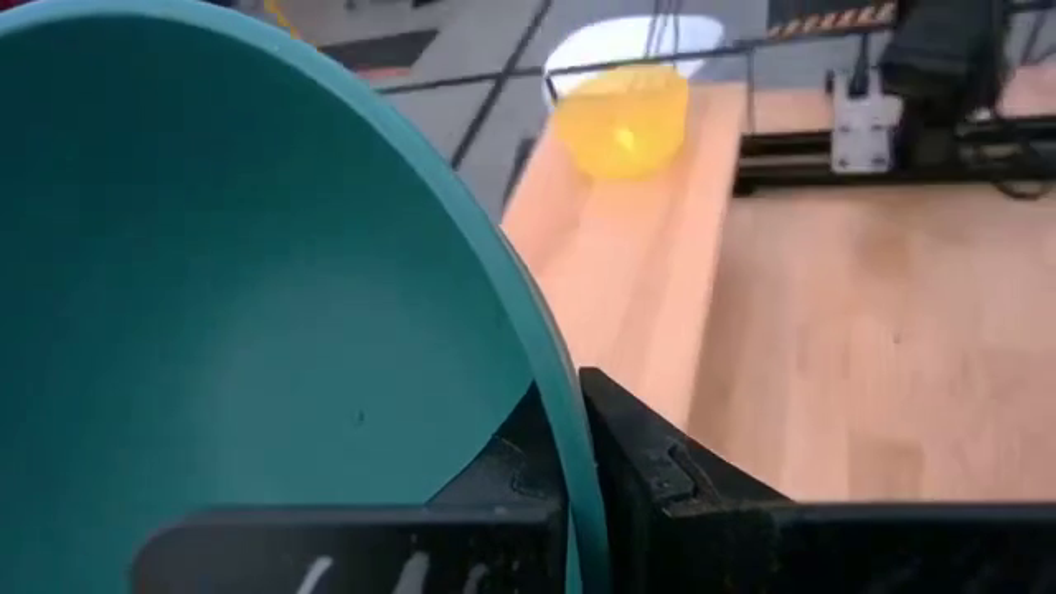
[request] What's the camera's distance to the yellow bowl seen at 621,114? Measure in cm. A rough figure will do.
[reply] 50 centimetres
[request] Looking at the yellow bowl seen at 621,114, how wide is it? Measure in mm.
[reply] 117 millimetres
